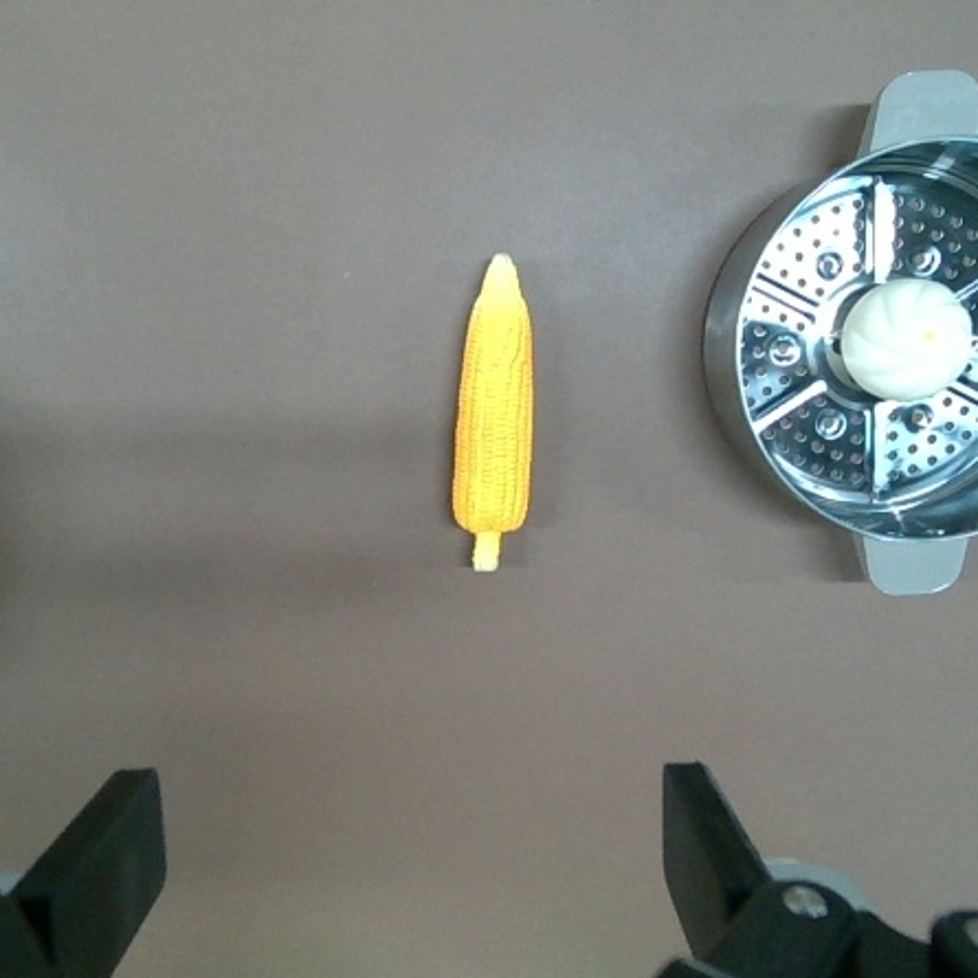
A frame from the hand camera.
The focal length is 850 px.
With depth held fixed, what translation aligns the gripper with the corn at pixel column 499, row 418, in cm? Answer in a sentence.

For a straight-on approach to the corn at pixel column 499, row 418, shift the end effector 3.3 cm to the right and 4.7 cm up.

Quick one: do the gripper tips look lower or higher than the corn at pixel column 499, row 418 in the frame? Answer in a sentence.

The gripper tips are lower in the frame.

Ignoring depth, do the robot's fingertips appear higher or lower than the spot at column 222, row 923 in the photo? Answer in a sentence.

In the photo, the robot's fingertips appear higher than the spot at column 222, row 923.

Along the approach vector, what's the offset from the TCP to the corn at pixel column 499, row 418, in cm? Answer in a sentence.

The forward distance from the fingertips along the gripper's pointing direction to the corn at pixel column 499, row 418 is 39.1 cm.

